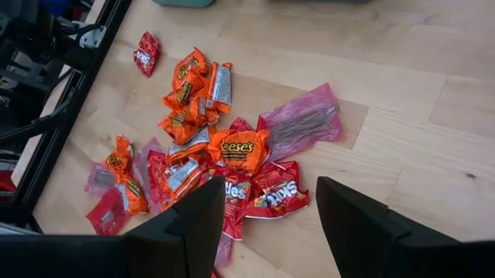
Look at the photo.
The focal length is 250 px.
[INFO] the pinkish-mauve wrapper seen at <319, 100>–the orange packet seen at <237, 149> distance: 0.105 metres
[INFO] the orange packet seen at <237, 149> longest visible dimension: 0.070 metres
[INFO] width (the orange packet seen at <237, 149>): 0.043 metres
